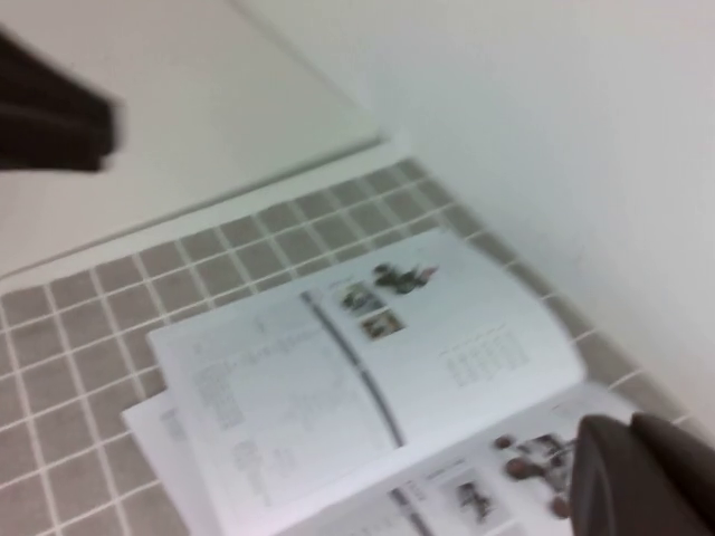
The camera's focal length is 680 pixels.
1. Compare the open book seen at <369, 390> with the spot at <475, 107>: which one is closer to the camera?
open book seen at <369, 390>
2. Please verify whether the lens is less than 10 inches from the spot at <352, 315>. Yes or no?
no
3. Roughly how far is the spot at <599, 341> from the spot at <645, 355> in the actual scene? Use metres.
0.035
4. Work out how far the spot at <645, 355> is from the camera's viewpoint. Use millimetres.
516
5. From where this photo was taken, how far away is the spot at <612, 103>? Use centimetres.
44.3
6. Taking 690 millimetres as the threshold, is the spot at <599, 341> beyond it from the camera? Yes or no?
no
